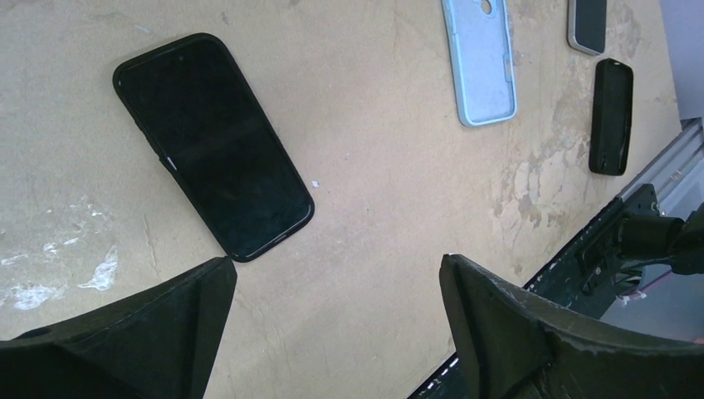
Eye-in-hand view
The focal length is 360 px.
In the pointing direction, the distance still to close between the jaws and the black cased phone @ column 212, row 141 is 112 millimeters.
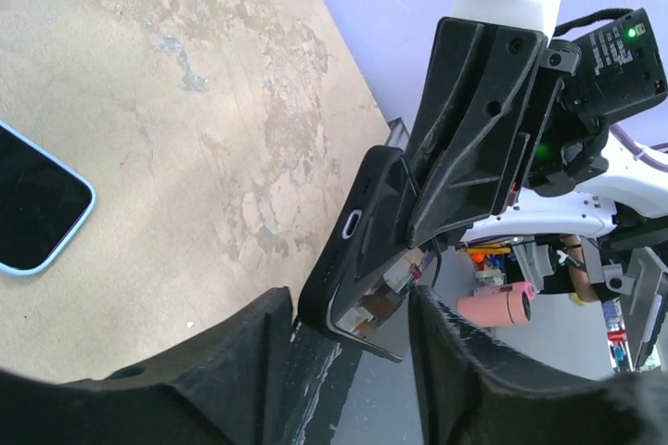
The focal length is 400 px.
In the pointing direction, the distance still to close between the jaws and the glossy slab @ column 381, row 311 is 15 millimeters.
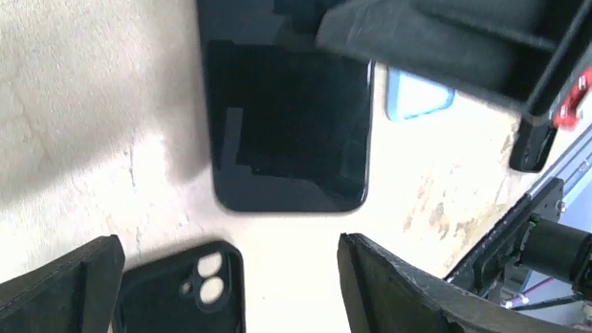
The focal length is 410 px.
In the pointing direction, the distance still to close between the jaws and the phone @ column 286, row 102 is 52 millimeters.
